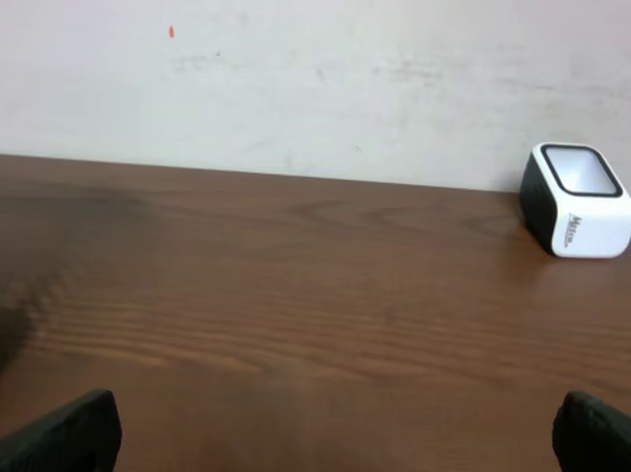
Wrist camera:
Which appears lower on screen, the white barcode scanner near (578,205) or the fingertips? The fingertips are lower in the picture.
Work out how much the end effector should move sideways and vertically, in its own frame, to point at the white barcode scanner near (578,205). It's 0.245 m to the right and 0.086 m down.
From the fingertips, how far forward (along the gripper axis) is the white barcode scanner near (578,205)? Approximately 0.363 m.
